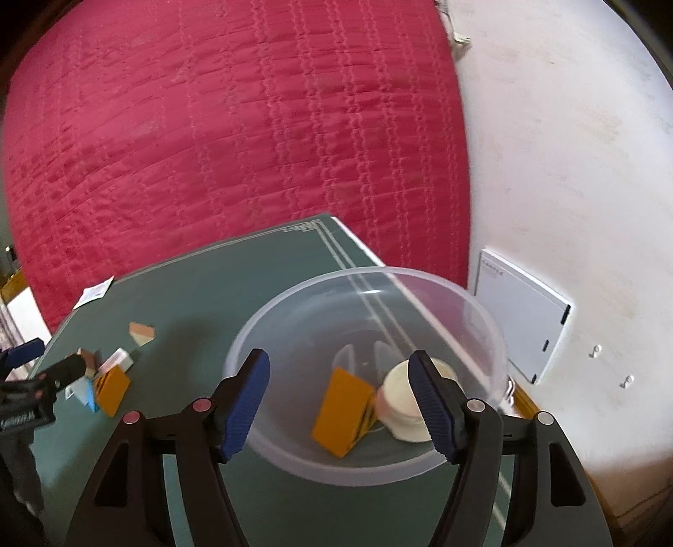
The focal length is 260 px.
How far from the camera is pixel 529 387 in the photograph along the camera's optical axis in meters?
0.67

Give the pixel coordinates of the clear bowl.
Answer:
(483, 311)

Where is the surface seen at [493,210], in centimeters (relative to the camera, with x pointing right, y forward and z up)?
(50.2, 70.1, 24.2)

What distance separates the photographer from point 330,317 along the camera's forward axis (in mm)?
278

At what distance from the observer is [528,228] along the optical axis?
0.58 m

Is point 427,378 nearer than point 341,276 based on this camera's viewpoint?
Yes

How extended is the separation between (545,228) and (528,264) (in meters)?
0.13

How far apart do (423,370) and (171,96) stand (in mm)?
755

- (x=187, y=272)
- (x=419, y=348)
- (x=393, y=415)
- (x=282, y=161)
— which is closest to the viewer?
(x=393, y=415)

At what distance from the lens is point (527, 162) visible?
19.81 inches

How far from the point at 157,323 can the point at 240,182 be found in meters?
0.41

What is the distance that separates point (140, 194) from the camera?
0.51 m

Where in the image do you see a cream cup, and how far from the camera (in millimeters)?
(401, 397), 155 millimeters

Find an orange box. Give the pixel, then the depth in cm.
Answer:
[342, 410], 15.3 cm

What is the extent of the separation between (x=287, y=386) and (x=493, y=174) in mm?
806

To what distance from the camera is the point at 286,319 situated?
0.858ft

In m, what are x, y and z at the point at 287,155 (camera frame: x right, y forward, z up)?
(-0.123, 0.585, 0.323)

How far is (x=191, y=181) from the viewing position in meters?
0.54

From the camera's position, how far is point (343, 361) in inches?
8.85

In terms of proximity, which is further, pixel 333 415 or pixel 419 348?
pixel 419 348
